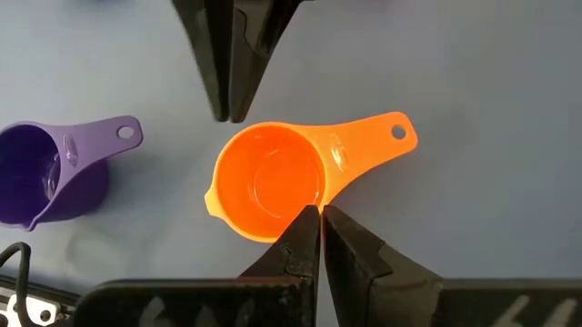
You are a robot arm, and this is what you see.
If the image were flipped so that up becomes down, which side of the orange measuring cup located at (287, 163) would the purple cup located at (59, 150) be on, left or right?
left
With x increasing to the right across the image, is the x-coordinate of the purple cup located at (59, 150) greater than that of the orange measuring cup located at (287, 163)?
no
